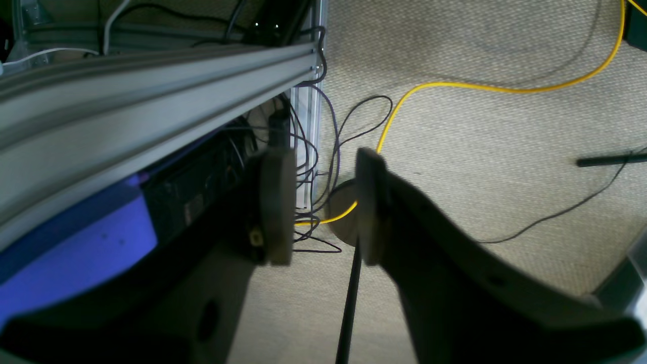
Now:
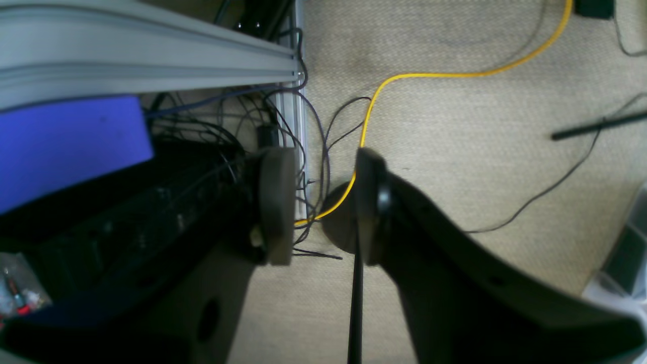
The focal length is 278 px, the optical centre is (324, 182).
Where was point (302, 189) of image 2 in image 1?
[309, 182]
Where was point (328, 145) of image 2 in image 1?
[341, 140]
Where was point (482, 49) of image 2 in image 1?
[522, 61]
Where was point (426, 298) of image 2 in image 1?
on the gripper
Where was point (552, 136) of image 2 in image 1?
[577, 162]
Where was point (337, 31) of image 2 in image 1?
[364, 20]
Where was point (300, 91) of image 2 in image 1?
[317, 85]
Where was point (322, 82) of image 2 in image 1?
[342, 74]
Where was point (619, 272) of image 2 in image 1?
[609, 299]
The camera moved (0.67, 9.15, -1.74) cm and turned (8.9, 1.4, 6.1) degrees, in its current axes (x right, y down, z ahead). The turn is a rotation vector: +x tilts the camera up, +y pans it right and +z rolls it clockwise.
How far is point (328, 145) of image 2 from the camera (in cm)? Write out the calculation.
Same point in image 1: (341, 140)
Lens distortion: small
With the camera's turn undone = (341, 140) rotated by (-8.9, -1.4, -6.1) degrees = (332, 182)
Shift in y = 182 - 145 = 37 px
Pixels from centre = 182 - 182 = 0 px
Depth = (focal length * move down - pixels from centre * move ahead) / shift = (278 * 9.15 - 0 * (-1.74)) / 37 = (2543.7 - 0) / 37 = 2543.7 / 37 = 68.7 cm
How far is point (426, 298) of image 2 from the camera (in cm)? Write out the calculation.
Same point in image 1: it moves with the camera, so can't triangulate
Depth by eye: about 7.3 cm
